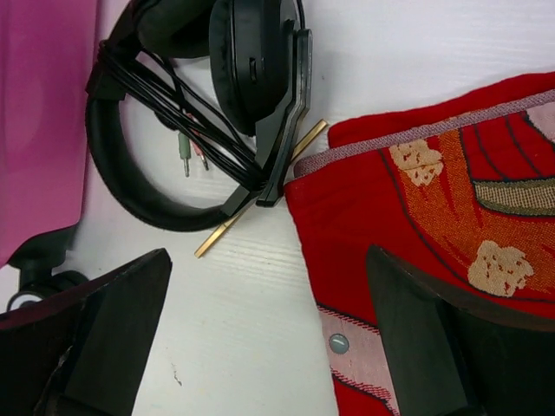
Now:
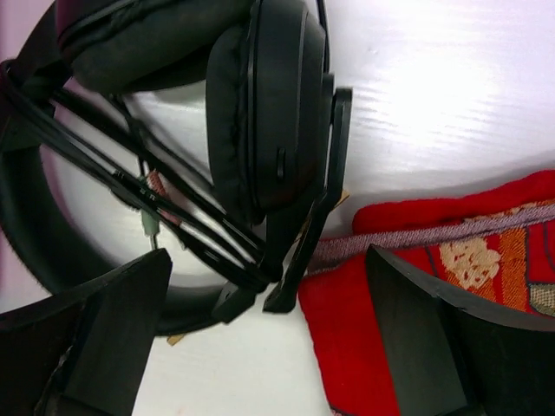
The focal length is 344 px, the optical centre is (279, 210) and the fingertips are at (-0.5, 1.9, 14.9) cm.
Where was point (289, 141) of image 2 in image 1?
[257, 53]
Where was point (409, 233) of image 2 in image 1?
[368, 142]
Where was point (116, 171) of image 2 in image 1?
[165, 105]
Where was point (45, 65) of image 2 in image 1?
[125, 36]
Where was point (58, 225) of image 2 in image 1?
[123, 155]
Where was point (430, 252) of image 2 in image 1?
[382, 153]
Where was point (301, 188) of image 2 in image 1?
[275, 98]
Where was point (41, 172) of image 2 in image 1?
[118, 119]
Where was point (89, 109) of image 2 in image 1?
[152, 75]
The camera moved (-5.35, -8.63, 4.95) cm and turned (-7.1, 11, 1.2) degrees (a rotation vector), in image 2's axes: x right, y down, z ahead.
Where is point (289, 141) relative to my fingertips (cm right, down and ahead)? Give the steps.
Same point in image 1: (257, 53)
Lens distortion: small
With the camera's turn undone = (257, 53) rotated by (7.1, -11, -1.2) degrees = (181, -7)
Shift in y = -7 - 141 = -148 px
Pixels from centre = -7 - 210 = -217 px
Depth = (focal length · move down - pixels from centre · move ahead) / shift = (344 · (-8.63) - (-217) · 4.95) / (-148) = (-2968.72 - (-1074.15)) / (-148) = -1894.57 / (-148) = 12.8 cm
Right of the camera = (x - centre x) · depth / focal length = (289 - 279) · 12.8 / 344 = 0.4 cm
Down from the camera = (y - centre y) · depth / focal length = (141 - 210) · 12.8 / 344 = -2.6 cm
From the fingertips = (right, down, depth) - fingertips = (0.4, -2.6, 12.8) - (-0.5, 1.9, 14.9) = (0.9, -4.5, -2.1) cm
Between the fingers? no
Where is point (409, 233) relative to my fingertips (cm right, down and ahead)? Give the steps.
Same point in image 1: (368, 142)
Lens distortion: small
With the camera's turn undone = (368, 142) rotated by (7.1, -11, -1.2) degrees = (300, 98)
Shift in y = 98 - 233 = -135 px
Pixels from centre = 98 - 210 = -112 px
Depth = (focal length · move down - pixels from centre · move ahead) / shift = (344 · (-8.63) - (-112) · 4.95) / (-135) = (-2968.72 - (-554.4)) / (-135) = -2414.32 / (-135) = 17.9 cm
Right of the camera = (x - centre x) · depth / focal length = (409 - 279) · 17.9 / 344 = 6.8 cm
Down from the camera = (y - centre y) · depth / focal length = (233 - 210) · 17.9 / 344 = 1.2 cm
From the fingertips = (right, down, depth) - fingertips = (6.8, 1.2, 17.9) - (-0.5, 1.9, 14.9) = (7.3, -0.7, 3.0) cm
Between the fingers? no
